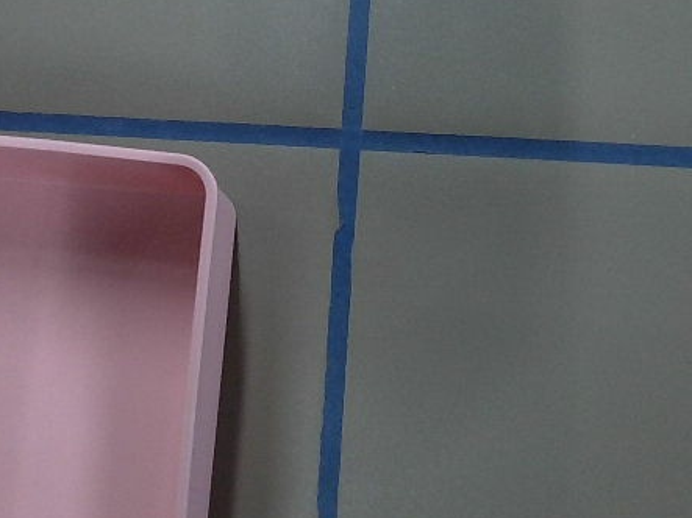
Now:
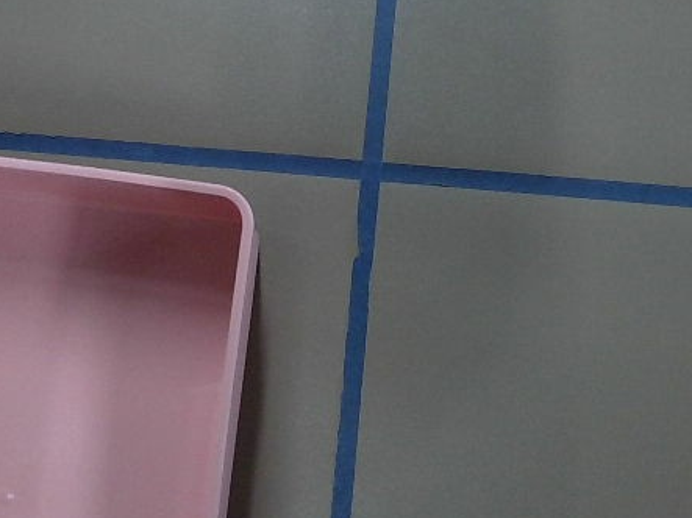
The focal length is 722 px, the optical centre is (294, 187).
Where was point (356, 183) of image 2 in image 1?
[335, 152]
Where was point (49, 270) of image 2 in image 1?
[20, 251]
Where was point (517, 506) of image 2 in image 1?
[510, 482]
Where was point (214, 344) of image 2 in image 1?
[193, 322]
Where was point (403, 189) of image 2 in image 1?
[385, 157]
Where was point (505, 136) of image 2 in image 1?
[490, 99]
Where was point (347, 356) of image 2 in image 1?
[330, 332]
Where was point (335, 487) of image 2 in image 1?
[320, 467]
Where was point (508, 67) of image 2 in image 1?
[492, 27]
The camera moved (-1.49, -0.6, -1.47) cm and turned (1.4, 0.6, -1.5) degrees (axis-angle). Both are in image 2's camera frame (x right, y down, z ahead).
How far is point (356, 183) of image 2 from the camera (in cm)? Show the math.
Match in image 1: (335, 152)
Lens distortion: small
Without the rotation = (335, 152) rotated by (-1.4, -0.6, 1.5) degrees = (328, 171)
Disparity in x = 328 − 356 = -28 px
Pixels from centre = 328 − 294 = 34 px
Depth = (focal length × move right − pixels from centre × move ahead) ÷ disparity = (722 × (-1.49) − 34 × (-1.47)) ÷ (-28) = (-1075.78 − (-49.98)) ÷ (-28) = -1025.8 ÷ (-28) = 36.6 cm
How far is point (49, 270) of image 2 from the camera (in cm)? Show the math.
Match in image 1: (20, 251)
Lens distortion: small
Without the rotation = (20, 251) rotated by (-1.4, -0.6, 1.5) degrees = (9, 262)
Disparity in x = 9 − 49 = -40 px
Pixels from centre = 9 − 294 = -285 px
Depth = (focal length × move right − pixels from centre × move ahead) ÷ disparity = (722 × (-1.49) − (-285) × (-1.47)) ÷ (-40) = (-1075.78 − 418.95) ÷ (-40) = -1494.73 ÷ (-40) = 37.4 cm
